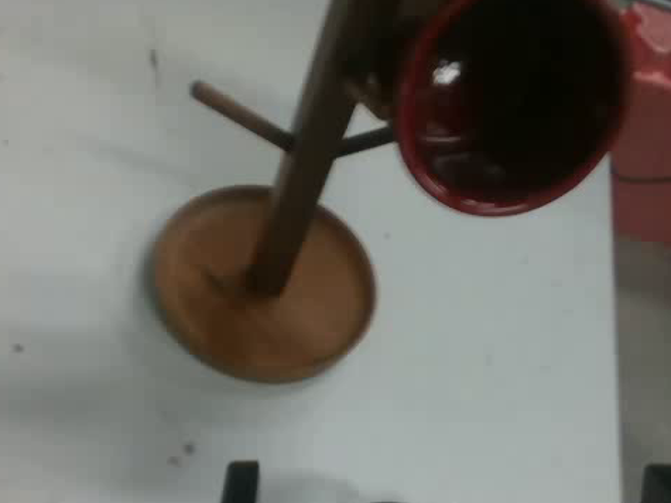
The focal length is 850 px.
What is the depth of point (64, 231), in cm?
56.2
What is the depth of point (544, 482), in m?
0.55
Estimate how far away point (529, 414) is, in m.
0.57
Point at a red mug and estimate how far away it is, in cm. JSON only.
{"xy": [514, 85], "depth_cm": 42.1}
